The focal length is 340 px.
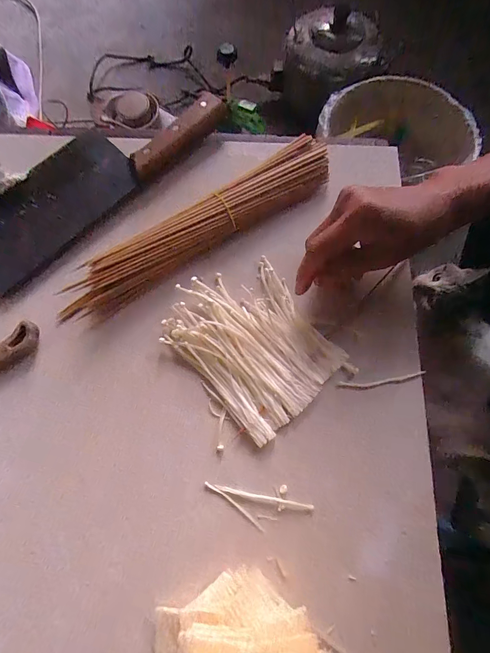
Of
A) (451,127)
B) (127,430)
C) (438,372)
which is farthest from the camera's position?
(451,127)

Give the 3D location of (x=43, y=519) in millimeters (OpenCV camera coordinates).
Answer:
(-164, 157, 269)

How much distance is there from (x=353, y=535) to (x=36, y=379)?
11.65 inches

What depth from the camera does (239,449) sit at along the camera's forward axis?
277 mm

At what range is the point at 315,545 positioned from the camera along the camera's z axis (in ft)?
0.848

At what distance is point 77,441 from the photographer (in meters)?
0.287

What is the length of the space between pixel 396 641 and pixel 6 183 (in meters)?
0.512

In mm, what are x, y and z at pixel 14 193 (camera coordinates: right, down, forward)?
(-222, -128, 330)

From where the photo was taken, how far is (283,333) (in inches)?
11.77

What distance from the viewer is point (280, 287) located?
12.47 inches

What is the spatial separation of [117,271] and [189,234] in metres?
0.071

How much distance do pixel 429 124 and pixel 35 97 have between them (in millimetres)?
950

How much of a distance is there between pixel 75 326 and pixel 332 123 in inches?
23.30

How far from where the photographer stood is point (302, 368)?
0.291 m

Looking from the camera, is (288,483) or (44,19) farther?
(44,19)

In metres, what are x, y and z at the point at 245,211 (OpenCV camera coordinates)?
(0.000, -0.108, 0.320)

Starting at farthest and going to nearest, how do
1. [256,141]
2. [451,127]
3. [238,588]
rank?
[451,127] > [256,141] > [238,588]

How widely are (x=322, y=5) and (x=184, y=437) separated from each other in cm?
96.3

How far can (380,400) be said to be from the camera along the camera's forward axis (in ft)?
0.964

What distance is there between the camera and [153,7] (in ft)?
3.096

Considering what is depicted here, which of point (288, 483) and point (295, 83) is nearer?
point (288, 483)

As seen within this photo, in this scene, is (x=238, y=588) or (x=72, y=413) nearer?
(x=238, y=588)

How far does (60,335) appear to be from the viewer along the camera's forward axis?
0.302 meters
